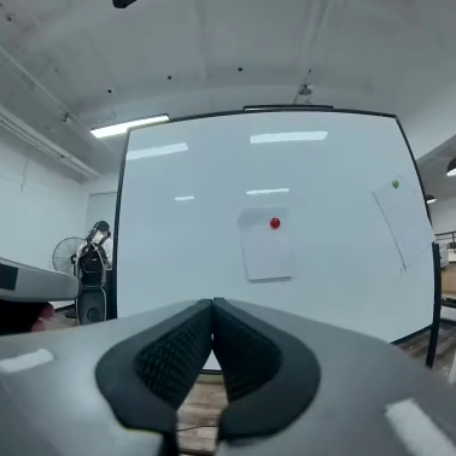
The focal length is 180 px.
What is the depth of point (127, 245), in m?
0.555
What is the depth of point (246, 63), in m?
2.158
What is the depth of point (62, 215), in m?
2.925
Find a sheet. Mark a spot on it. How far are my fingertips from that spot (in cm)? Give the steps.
Where the fingertips would meet: pixel (201, 291), depth ~ 10.7 cm
Sheet: pixel (267, 246), depth ~ 50.2 cm
Forward = object depth - fingertip depth = 50.2 - 10.7 = 39.5 cm
Right of the fingertips ~ 16.2 cm
Down from the fingertips ~ 6.3 cm
Total distance = sqrt(forward**2 + right**2 + down**2) = sqrt(39.5**2 + 16.2**2 + 6.3**2) = 43.2 cm
